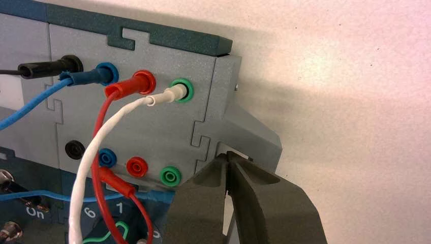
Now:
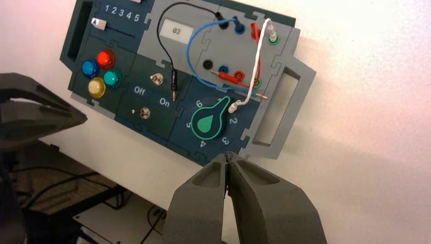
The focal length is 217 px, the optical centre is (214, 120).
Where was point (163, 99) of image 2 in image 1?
[31, 209]
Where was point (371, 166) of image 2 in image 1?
[376, 215]
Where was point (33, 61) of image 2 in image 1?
out of view
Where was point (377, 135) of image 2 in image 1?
[385, 174]
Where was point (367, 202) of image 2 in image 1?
out of view
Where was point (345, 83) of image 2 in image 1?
[332, 102]
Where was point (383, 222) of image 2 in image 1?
out of view
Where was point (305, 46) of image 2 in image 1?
[257, 46]
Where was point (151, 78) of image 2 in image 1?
out of view
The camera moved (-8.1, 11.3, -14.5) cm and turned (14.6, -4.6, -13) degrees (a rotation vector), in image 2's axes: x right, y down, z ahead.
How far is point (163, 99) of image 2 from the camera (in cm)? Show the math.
In image 1: (31, 209)
Lens distortion: small
Corrected for the turn = (31, 209) rotated by (-14.6, 4.6, 13) degrees = (18, 226)
Parallax in x = 18 - 163 = -145 px
Pixels from centre = 18 - 214 = -196 px
Depth = (focal length · move right - pixels from centre · move ahead) / parallax = (217 · (-8.1) - (-196) · (-14.5)) / (-145) = (-1757.7 - 2842) / (-145) = -4599.7 / (-145) = 31.7 cm
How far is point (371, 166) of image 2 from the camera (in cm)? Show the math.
In image 1: (376, 215)
Lens distortion: small
Corrected for the turn = (376, 215) rotated by (-14.6, 4.6, 13) degrees = (402, 351)
Parallax in y = 351 - 166 = 185 px
Pixels from centre = 351 - 120 = 231 px
Depth = (focal length · move down - pixels from centre · move ahead) / parallax = (217 · 11.3 - 231 · (-14.5)) / 185 = (2452.1 - (-3349.5)) / 185 = 5801.6 / 185 = 31.4 cm
